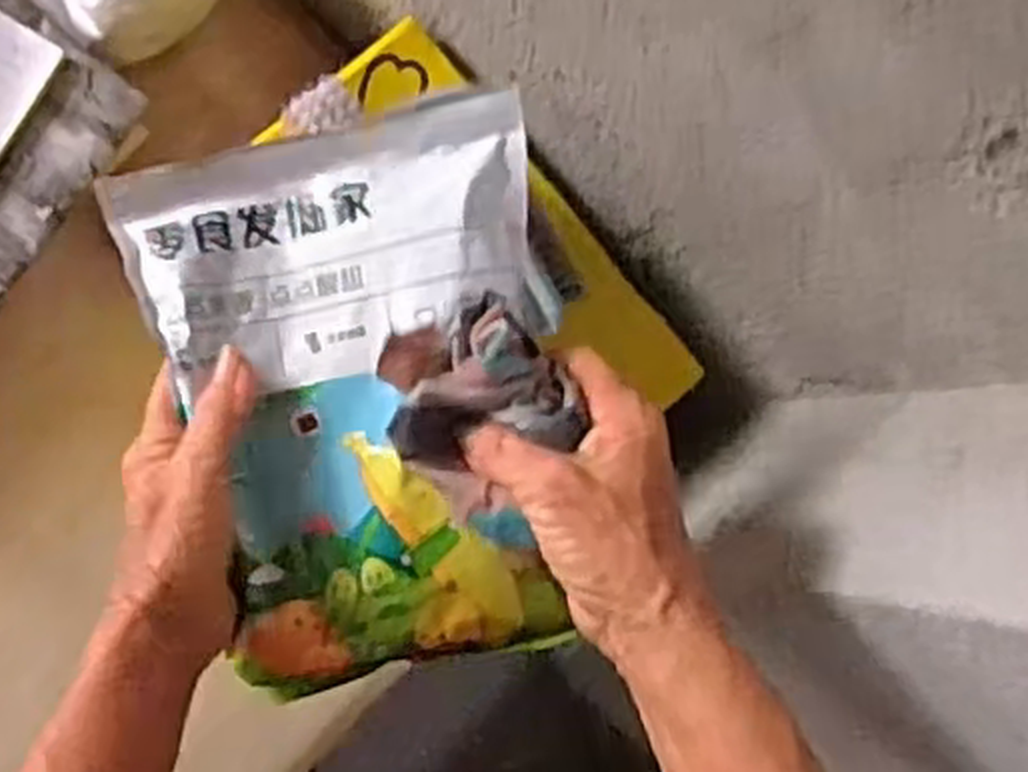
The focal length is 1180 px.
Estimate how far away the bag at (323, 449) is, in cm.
47.5
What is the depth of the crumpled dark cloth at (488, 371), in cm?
44.4
